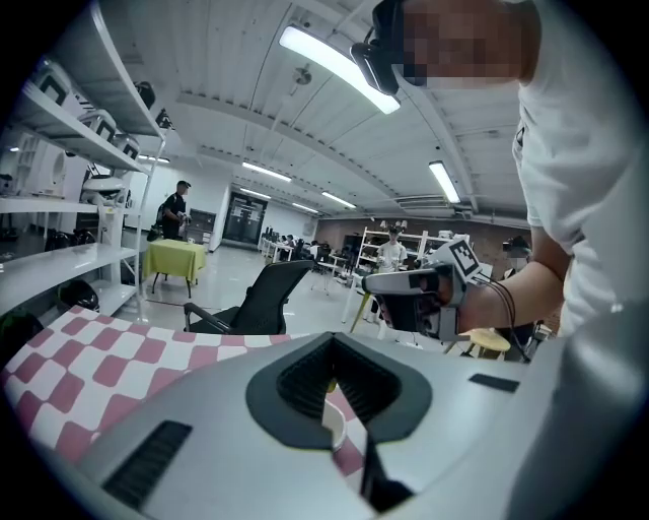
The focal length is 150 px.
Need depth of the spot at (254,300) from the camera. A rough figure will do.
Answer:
0.6 m
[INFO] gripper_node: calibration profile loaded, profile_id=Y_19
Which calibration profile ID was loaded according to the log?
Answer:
Y_19
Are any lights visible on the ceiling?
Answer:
Yes, there are several lights on the ceiling.
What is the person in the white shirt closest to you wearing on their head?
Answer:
A dark headset-like device.
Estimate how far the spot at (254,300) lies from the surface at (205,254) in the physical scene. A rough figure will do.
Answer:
2.4 m
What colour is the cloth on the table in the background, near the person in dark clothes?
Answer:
Yellow-green.
